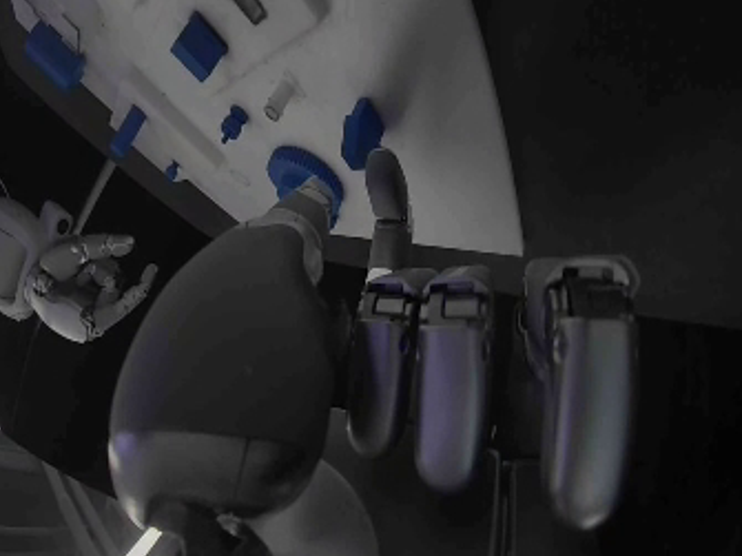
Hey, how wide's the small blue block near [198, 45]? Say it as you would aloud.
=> nineteen millimetres
